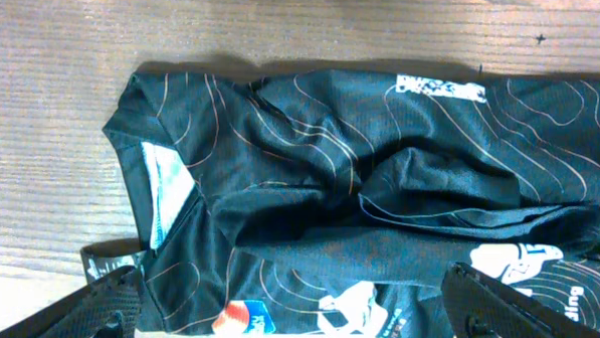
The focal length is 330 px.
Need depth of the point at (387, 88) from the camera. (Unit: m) The estimated depth of the point at (387, 88) from the camera is 0.177 m.
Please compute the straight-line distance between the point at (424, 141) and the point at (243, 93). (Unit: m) Measured point to point, the point at (424, 141) and the point at (243, 93) are 0.103 m apart.
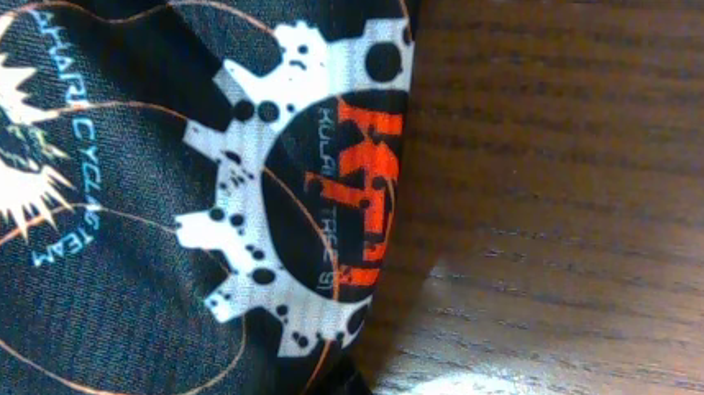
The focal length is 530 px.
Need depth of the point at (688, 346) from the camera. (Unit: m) The estimated depth of the point at (688, 346) from the camera is 0.077 m.
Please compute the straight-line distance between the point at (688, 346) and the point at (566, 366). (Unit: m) Measured point to point, the point at (688, 346) and the point at (566, 366) are 0.017 m apart.
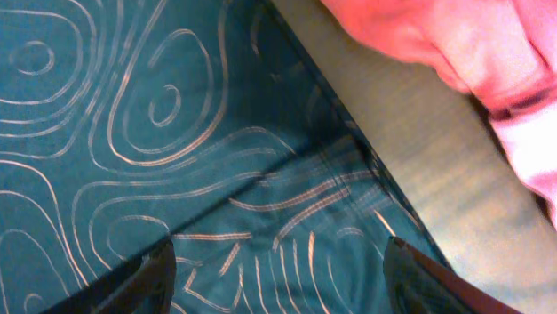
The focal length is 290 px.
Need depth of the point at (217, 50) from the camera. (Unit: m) The estimated depth of the point at (217, 50) from the camera is 0.165 m.
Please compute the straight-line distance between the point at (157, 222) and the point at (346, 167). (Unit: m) Measured point to point, the point at (157, 222) and the point at (346, 167) are 0.120 m apart.
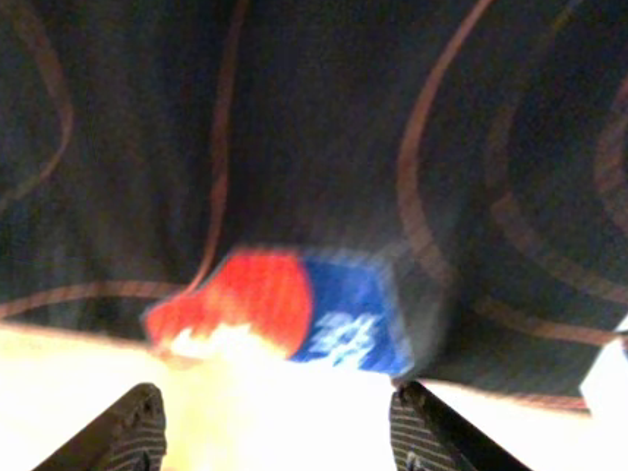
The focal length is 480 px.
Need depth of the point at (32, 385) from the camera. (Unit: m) The estimated depth of the point at (32, 385) from the camera is 0.109 m.
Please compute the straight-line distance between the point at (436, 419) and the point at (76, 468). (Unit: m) Measured point to point, the point at (436, 419) and the point at (76, 468) are 0.052 m apart.
